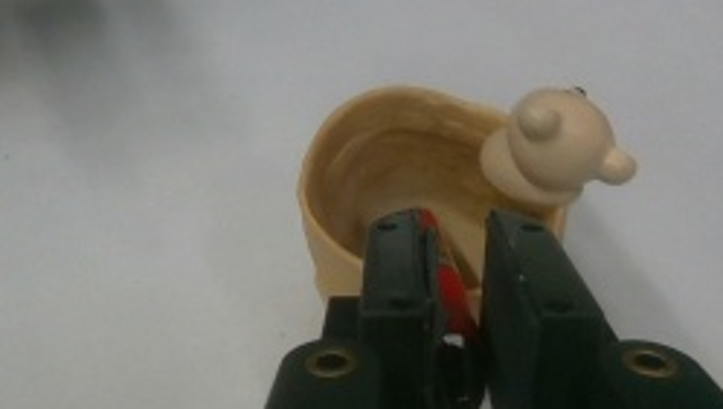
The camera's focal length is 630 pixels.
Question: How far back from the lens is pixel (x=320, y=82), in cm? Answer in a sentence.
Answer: Measured from the camera, pixel (x=320, y=82) is 30.3 centimetres away.

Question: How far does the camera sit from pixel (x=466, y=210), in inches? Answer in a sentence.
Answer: The estimated depth of pixel (x=466, y=210) from the camera is 8.9 inches.

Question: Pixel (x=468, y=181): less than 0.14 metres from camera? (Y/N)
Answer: N

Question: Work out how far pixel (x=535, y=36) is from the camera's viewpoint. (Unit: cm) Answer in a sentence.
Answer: Pixel (x=535, y=36) has a depth from the camera of 31.4 centimetres.

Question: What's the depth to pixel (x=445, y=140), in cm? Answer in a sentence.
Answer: Pixel (x=445, y=140) sits 20.7 centimetres from the camera.

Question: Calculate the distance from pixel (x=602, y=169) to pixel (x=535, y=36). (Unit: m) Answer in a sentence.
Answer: The estimated distance from pixel (x=535, y=36) to pixel (x=602, y=169) is 0.173 metres.

